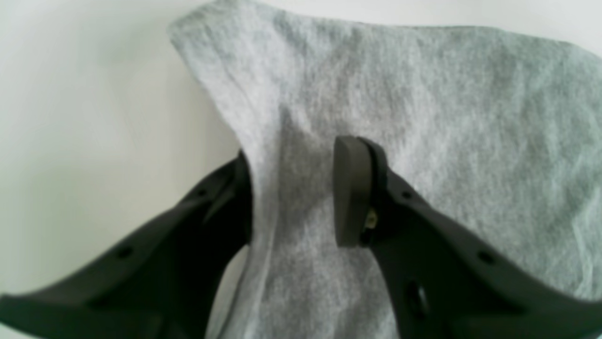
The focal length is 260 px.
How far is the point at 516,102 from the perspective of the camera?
15.3cm

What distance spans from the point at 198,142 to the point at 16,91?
0.103 m

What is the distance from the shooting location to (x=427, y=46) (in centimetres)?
15.4

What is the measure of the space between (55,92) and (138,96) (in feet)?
0.145

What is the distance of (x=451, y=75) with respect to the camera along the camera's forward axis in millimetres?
153

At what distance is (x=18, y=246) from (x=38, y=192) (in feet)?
0.088

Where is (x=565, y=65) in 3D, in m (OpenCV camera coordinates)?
(0.158, -0.065, 0.153)

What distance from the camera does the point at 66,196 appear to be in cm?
12.8

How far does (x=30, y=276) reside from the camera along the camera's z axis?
4.71 inches

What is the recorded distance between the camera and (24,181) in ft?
0.419

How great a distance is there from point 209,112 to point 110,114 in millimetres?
53

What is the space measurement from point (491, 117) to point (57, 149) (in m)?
0.243

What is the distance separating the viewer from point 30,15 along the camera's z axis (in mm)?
139

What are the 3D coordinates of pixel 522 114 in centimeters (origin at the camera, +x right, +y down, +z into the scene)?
(13.1, -3.5, 15.3)

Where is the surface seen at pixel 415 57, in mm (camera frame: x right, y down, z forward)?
(65, -69, 152)

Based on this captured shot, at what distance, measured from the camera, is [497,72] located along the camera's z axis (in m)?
0.154

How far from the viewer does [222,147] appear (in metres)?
0.136

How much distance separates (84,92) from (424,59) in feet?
0.635
